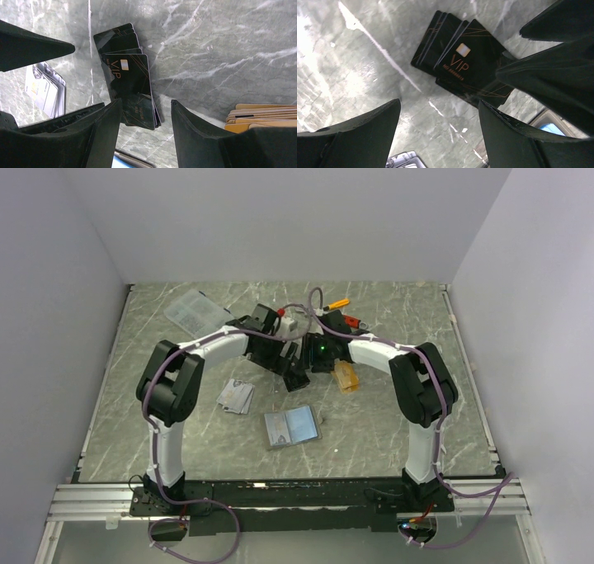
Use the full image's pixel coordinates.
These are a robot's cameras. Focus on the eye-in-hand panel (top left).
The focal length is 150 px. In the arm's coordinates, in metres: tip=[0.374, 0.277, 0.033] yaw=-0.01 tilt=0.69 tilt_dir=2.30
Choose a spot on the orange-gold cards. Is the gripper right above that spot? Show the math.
Orange-gold cards: at (262, 119)
Spot straight below the gripper: (150, 98)
Error right in the image ≈ 0.096 m
Error up in the image ≈ 0.007 m (as if seen from straight overhead; perspective puts the point's pixel below the landing spot)
Image right, in the arm's axes = (cos(yaw), sin(yaw)) = (cos(-0.01), sin(-0.01)) = (1.000, -0.010)
Image up, in the arm's axes = (-sin(yaw), cos(yaw)) = (0.010, 1.000)
Move = error right × image right + error up × image up = 0.096 × (1.000, -0.010) + 0.007 × (0.010, 1.000) = (0.096, 0.006) m
Target = tip + move = (0.374, 0.277) + (0.096, 0.006) = (0.470, 0.283) m
Length of the move = √(0.096² + 0.006²) = 0.096 m
Lined up (within 0.02 m)? 0.096 ≥ 0.02, so no
